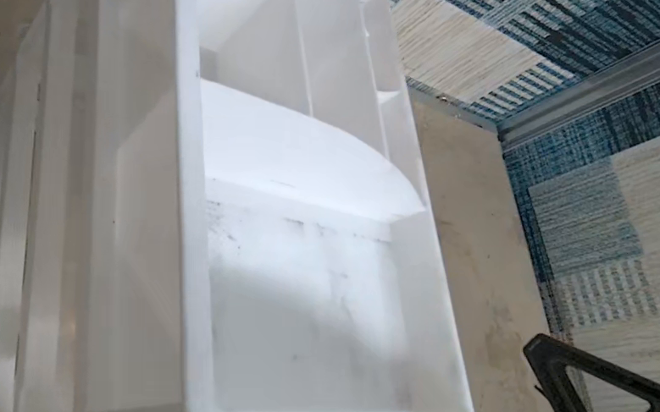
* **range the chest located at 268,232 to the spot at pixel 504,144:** 0.797 m
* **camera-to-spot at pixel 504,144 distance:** 0.976 m
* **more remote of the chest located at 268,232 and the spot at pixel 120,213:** the chest located at 268,232
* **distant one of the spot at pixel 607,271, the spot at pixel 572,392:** the spot at pixel 607,271
